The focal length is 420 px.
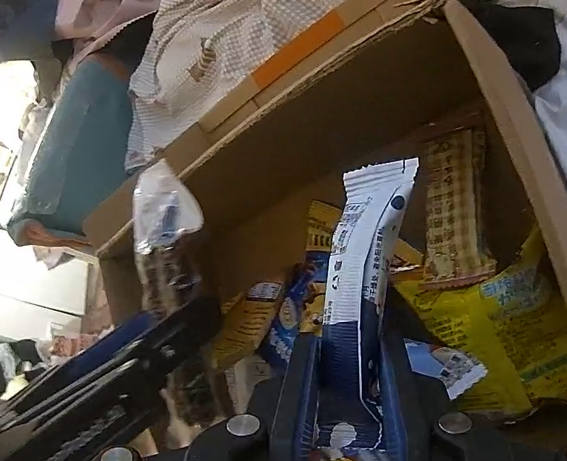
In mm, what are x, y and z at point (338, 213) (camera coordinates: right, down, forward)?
(32, -10, 247)

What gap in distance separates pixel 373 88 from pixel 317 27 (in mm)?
179

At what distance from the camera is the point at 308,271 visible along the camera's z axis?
0.831 ft

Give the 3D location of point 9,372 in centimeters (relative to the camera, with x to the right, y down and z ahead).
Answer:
(-162.7, 78.7, 196.1)

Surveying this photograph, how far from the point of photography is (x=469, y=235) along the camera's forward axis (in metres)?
0.173

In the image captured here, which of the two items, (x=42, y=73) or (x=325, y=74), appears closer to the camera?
(x=325, y=74)

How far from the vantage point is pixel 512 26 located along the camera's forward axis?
23.5 cm

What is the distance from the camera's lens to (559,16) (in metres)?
0.217

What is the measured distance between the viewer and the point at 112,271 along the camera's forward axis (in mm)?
296

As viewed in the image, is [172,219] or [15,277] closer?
[172,219]

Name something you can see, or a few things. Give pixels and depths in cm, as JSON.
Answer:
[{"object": "white-blue packet", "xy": [364, 262], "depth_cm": 12.1}]

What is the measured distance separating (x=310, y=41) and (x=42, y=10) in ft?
2.690

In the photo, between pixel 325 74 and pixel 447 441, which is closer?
pixel 447 441

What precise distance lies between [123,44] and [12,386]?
6.367 feet

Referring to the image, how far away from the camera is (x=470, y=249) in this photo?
0.171 metres

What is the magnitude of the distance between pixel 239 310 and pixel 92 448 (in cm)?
17.8

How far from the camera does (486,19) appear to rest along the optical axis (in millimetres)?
251

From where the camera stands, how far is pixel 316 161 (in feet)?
0.783
